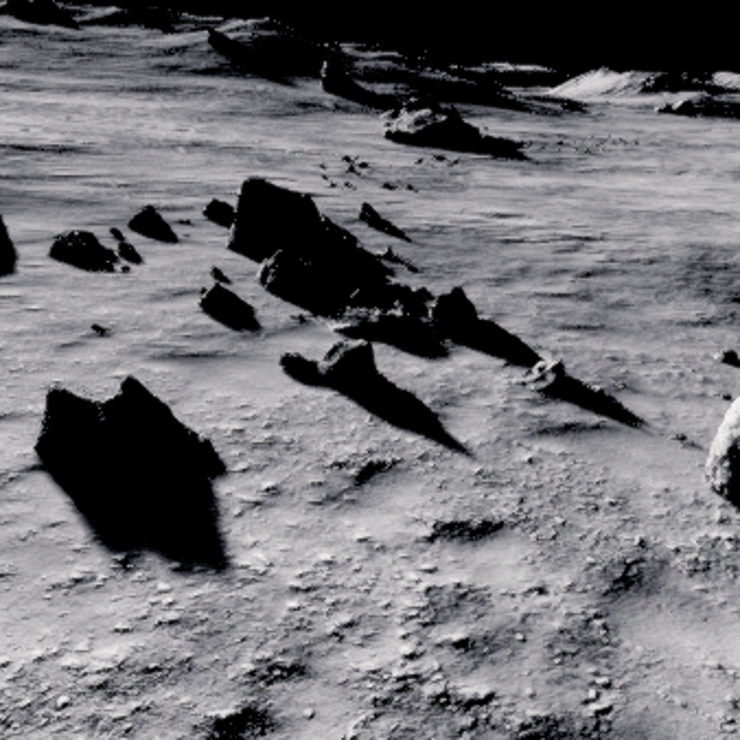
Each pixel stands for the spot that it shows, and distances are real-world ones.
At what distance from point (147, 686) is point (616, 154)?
46.4 meters

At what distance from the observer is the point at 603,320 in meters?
11.1

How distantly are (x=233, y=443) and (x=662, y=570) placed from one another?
3498 mm

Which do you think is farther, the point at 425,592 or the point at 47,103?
the point at 47,103

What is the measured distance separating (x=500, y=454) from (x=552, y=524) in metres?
1.14

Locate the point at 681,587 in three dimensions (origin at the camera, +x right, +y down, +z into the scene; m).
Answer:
(2.09, 1.46, 4.50)

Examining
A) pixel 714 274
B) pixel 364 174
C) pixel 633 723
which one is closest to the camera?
pixel 633 723

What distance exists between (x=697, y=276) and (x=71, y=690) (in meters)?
14.7

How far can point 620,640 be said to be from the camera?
390 cm

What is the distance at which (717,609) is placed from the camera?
429 centimetres

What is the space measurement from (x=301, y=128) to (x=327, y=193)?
2761 cm

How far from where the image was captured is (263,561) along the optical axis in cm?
434

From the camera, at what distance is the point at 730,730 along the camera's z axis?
3301 millimetres

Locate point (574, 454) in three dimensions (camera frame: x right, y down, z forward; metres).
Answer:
(1.90, 0.79, 6.32)

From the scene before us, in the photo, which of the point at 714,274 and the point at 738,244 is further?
the point at 738,244

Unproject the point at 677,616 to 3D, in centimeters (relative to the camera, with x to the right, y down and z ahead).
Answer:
(192, 154, 418)

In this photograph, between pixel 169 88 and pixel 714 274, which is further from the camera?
pixel 169 88

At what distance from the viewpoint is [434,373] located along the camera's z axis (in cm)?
805

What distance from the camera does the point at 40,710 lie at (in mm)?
3072

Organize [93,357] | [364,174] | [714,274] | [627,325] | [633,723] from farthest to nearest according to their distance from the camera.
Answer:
[364,174]
[714,274]
[627,325]
[93,357]
[633,723]

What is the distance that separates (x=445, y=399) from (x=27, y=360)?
4.30 meters

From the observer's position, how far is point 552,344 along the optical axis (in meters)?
9.60

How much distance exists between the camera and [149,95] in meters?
59.7
